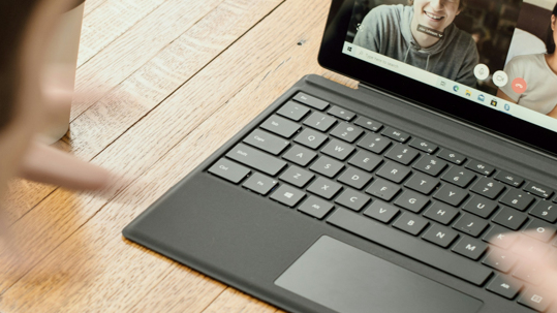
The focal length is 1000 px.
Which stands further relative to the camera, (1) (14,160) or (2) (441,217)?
(2) (441,217)

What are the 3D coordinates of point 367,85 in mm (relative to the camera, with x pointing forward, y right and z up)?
(995, 89, 71)

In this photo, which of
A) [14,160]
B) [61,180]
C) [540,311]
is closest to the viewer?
[14,160]

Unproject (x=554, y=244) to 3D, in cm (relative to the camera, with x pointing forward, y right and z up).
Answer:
(83, 23, -7)

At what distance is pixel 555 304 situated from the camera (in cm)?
78

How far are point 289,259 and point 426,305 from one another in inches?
4.6

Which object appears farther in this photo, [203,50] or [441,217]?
[203,50]

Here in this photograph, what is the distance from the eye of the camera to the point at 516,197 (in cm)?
88

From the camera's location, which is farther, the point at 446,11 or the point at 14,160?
the point at 446,11

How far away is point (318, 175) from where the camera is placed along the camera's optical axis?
90 cm

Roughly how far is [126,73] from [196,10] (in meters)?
0.13

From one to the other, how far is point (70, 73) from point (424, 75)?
13.1 inches

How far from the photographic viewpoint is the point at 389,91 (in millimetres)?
982

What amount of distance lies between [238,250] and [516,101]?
0.30m

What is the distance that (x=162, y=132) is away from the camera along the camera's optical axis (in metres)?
0.95

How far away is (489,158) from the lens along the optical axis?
0.92m

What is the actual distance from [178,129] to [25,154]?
1.78 feet

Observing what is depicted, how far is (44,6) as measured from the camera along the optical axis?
0.35m

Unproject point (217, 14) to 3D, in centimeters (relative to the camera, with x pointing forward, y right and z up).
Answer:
(110, -7, 16)

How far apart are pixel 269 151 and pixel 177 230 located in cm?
13

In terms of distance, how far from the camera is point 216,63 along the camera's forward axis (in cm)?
103

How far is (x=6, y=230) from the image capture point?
54cm

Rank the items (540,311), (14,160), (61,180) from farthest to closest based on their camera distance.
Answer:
(540,311) → (61,180) → (14,160)
